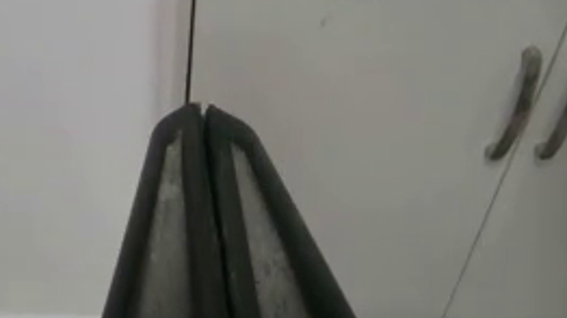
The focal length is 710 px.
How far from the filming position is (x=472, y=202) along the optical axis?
1.759 ft

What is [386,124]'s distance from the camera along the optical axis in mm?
475

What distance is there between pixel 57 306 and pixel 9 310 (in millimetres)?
64

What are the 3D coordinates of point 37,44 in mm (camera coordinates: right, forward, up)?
(-242, 667, 114)

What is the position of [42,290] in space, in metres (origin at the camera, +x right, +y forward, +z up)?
(-0.312, 0.876, -0.171)

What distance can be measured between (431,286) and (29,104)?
0.43 m

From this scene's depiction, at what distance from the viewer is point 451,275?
0.58 metres

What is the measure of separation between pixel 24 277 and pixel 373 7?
2.047 feet

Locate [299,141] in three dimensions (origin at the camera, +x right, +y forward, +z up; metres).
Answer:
(0.008, 0.470, 0.012)

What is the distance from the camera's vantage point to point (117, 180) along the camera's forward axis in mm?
785

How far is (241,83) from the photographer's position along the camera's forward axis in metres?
0.43

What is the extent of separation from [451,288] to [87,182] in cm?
40.5

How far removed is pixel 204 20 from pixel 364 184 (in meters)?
0.17

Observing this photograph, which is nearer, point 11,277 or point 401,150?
point 401,150

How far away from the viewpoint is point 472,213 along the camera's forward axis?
1.781 feet

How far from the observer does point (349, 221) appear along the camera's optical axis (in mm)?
525

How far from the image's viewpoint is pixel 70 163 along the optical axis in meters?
0.76

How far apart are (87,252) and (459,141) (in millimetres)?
513

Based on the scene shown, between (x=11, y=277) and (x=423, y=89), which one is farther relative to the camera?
(x=11, y=277)

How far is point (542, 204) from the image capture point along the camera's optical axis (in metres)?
0.55
